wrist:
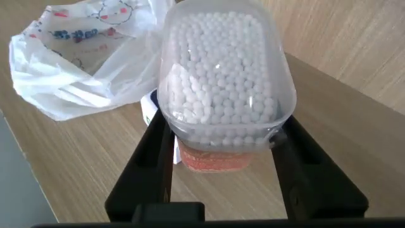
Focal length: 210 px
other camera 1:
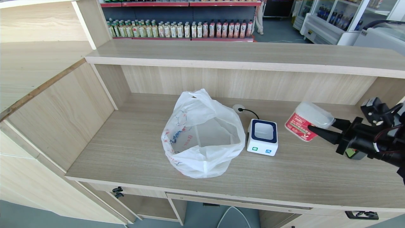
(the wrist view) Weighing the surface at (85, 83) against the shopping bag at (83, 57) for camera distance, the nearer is the surface at (85, 83).
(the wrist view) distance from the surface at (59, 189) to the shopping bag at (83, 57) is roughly 267 mm
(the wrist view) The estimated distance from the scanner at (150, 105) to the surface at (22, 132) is 222 mm.
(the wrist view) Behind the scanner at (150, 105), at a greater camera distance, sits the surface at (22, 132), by 52 mm.
